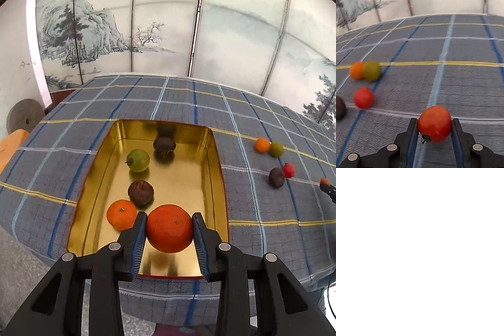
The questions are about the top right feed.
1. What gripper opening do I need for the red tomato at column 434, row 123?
2.8 cm
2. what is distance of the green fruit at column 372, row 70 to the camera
20.4 cm
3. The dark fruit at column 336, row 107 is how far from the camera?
15.9 cm
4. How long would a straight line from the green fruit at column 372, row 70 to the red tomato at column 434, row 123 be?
15.8 cm
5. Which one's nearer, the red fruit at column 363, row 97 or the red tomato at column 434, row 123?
the red tomato
